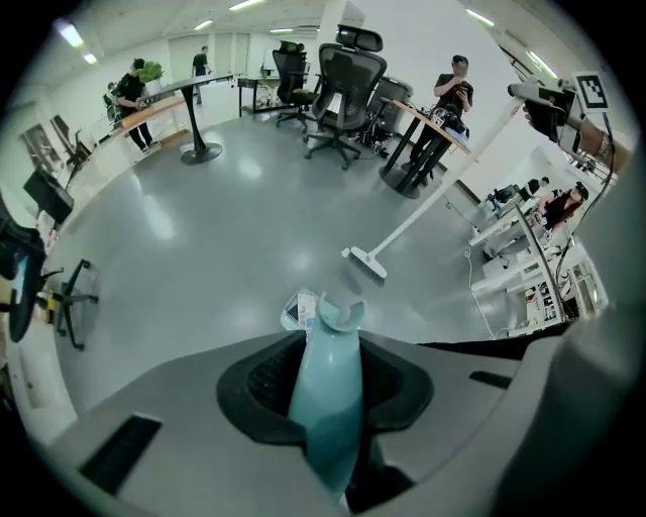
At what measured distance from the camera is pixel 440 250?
1.278 metres

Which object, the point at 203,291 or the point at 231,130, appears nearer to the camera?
the point at 203,291

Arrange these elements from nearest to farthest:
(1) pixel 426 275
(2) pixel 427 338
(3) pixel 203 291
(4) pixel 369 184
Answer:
(3) pixel 203 291, (2) pixel 427 338, (1) pixel 426 275, (4) pixel 369 184

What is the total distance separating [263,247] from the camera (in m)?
0.880

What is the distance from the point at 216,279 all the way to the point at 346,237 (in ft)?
2.802

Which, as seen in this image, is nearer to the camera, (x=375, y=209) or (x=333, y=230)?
(x=333, y=230)

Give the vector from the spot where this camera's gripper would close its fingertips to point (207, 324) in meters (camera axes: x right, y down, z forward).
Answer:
(-0.589, 0.288, 0.514)

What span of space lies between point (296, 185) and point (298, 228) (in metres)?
0.452

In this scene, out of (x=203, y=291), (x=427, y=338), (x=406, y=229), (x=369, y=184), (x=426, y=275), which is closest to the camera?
(x=203, y=291)

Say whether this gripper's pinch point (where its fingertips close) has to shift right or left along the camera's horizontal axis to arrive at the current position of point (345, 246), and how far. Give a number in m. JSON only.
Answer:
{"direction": "right", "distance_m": 0.145}

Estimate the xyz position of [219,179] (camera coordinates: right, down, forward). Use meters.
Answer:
(-0.864, -0.652, 1.052)

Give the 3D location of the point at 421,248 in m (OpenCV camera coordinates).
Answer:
(0.865, -0.072, 1.204)

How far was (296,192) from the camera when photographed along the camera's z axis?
1145 mm

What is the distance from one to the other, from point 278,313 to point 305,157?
1478 millimetres

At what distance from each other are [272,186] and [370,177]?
105.0 centimetres

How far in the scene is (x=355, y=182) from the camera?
54.76 inches

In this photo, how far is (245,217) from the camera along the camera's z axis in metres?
0.946

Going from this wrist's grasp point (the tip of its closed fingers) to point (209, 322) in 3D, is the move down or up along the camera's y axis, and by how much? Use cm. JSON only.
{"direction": "down", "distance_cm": 27.8}

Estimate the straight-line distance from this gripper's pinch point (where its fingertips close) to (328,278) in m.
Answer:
0.782

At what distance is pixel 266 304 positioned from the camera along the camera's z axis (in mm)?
745

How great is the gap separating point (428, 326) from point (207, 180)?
2.061m

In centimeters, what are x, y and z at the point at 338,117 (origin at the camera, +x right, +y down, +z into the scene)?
(13.1, -115.9, 100.2)

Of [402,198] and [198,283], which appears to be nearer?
[198,283]

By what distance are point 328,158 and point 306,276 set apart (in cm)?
136.3

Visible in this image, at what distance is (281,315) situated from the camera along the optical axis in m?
0.735

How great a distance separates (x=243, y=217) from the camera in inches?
37.07

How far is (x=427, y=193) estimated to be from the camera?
174.1 cm
